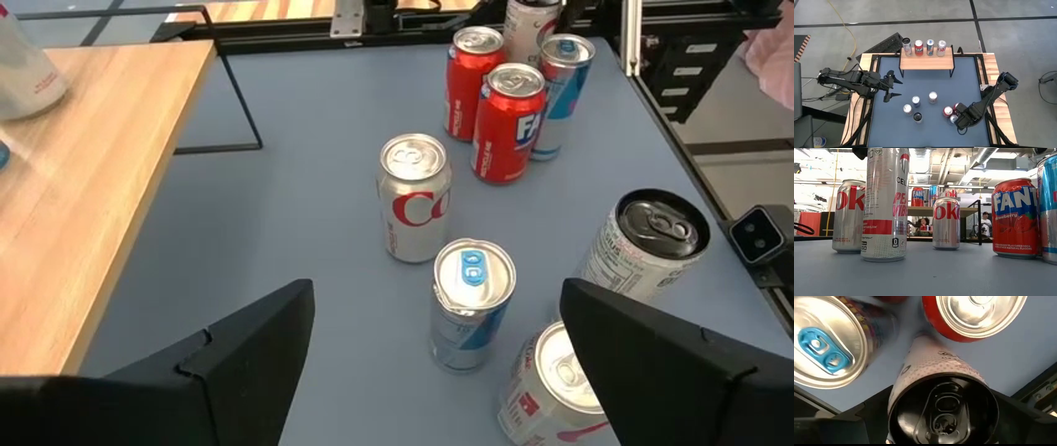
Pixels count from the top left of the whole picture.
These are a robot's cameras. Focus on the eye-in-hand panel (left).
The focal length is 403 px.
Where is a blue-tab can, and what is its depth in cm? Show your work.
Location: (472, 303)
Edge pixels: (430, 302), (506, 307)
Apparent size = √((506 - 430)² + (307 - 302)²) = 76 px
Actual size ≈ 4.8 cm
Depth = focal length · actual size / apparent size = 403 · 4.8 / 76 = 25.5 cm
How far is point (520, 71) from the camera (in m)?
0.402
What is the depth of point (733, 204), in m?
1.515
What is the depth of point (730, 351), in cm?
6.4
